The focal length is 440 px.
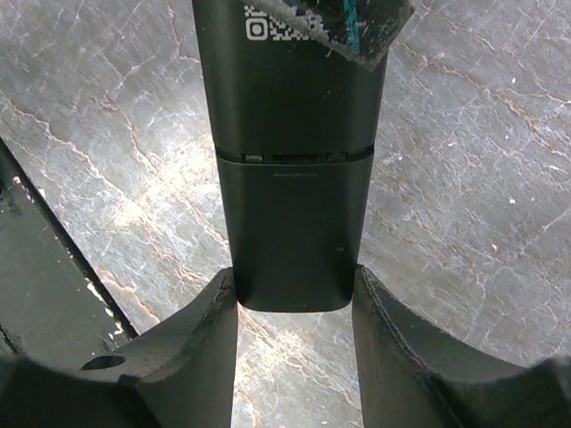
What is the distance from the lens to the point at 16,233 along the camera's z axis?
26.3 centimetres

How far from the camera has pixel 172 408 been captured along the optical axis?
62 mm

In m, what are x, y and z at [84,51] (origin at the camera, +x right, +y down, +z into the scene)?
(-0.112, -0.091, 0.252)

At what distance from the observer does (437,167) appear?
0.23 metres

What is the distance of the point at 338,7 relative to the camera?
7.4 centimetres

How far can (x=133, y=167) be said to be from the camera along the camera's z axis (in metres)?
0.25

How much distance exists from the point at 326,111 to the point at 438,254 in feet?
0.55

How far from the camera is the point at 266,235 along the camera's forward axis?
120 millimetres

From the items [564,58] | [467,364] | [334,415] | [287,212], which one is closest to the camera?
[467,364]

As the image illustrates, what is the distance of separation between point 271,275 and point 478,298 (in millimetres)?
156

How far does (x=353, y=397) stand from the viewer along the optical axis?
0.25 meters

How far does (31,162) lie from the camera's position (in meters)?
0.26

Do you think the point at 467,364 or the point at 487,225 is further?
the point at 487,225

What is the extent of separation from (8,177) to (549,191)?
303mm

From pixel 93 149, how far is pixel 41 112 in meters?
0.04

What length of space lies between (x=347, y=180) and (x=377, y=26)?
0.04 metres

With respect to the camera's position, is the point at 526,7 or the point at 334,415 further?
the point at 334,415

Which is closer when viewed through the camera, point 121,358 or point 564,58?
point 121,358

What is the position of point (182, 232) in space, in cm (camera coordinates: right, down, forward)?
(-5.8, 1.1, 25.3)

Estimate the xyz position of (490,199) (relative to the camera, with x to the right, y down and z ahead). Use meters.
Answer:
(0.110, -0.008, 0.232)

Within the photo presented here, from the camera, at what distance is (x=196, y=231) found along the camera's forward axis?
25.2 cm

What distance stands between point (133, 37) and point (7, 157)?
10.2 cm

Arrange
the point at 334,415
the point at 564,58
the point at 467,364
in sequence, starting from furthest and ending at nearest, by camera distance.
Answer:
the point at 334,415, the point at 564,58, the point at 467,364
